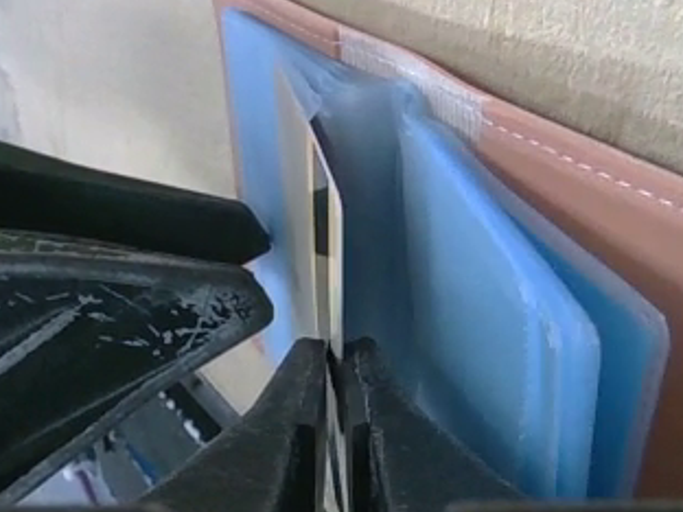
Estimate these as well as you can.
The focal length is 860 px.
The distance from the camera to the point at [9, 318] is 16 centimetres.
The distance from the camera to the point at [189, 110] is 25 centimetres.
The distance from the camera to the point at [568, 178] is 12 centimetres.
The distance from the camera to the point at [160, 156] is 28 centimetres.
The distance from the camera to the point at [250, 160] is 19 centimetres.
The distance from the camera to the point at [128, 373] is 17 centimetres.
